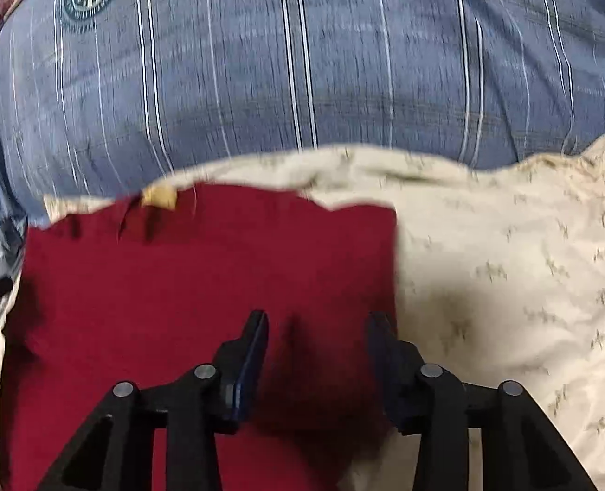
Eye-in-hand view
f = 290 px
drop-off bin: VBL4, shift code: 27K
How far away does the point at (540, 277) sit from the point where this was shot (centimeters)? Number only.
14.5
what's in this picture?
a dark red piece of cloth lies on cream patterned fabric, with blue striped fabric behind it and a black two-jawed gripper in front.
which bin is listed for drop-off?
the drop-off bin is VBL4.
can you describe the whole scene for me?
a deep red cloth, possibly a garment, is spread over cream fabric with a small printed pattern. behind it is a rounded, padded-looking shape in blue fabric with thin white stripes. two black gripper jaws reach in from the bottom of the view.
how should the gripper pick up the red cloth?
pinch a loose fold or edge of it gently and lift slowly, so it doesn't catch the cream fabric underneath.
